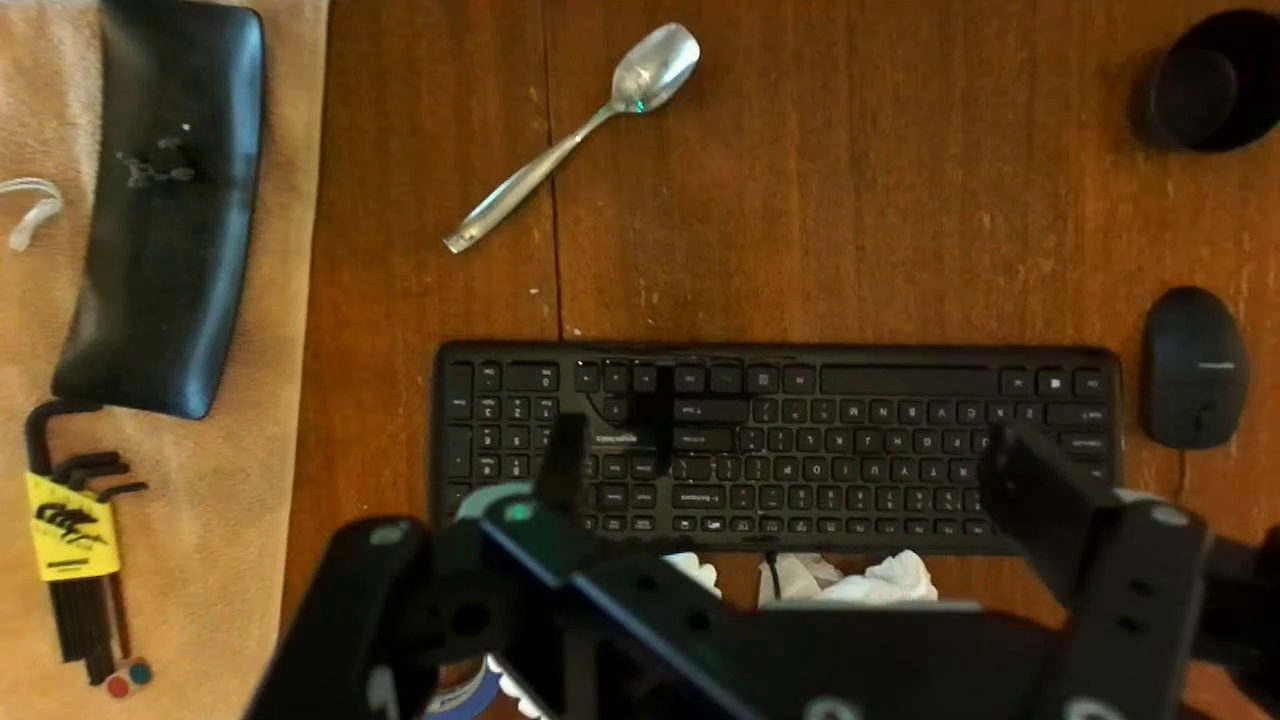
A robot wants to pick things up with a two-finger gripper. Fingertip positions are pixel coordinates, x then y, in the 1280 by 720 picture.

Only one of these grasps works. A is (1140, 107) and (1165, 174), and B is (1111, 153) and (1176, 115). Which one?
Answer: B

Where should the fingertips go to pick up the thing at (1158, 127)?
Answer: [[1111, 146], [1169, 112]]

